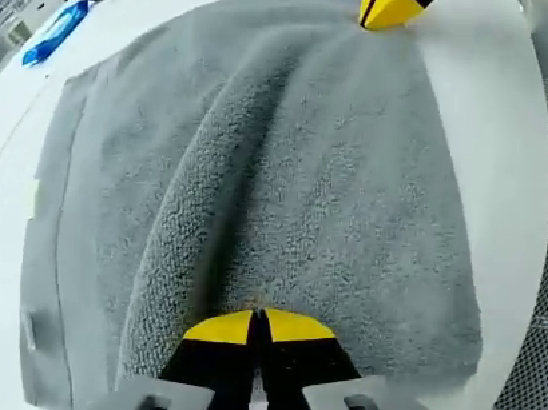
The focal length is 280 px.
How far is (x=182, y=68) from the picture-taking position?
0.194 m

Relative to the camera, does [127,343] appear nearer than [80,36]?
Yes

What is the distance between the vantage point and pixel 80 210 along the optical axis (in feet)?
0.551

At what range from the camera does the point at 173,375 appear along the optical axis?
65mm

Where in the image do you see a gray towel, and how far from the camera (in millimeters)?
(280, 138), 150 millimeters

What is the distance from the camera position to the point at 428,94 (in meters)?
0.148

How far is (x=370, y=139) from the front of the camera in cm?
14.1

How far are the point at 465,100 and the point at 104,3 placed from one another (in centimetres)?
62.9

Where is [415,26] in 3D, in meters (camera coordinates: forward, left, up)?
(0.176, -0.118, 0.144)

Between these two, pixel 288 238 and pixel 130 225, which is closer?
pixel 288 238

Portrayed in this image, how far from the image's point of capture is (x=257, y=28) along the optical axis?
0.191 metres

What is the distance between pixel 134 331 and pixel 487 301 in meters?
0.164

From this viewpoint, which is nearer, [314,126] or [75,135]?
[314,126]

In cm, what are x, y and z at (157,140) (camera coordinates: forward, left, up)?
(16.9, 7.6, 4.1)

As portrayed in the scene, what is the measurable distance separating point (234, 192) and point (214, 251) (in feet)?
0.100

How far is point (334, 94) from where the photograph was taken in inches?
6.13

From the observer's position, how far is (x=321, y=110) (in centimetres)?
15.3

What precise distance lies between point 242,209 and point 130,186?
0.078 meters
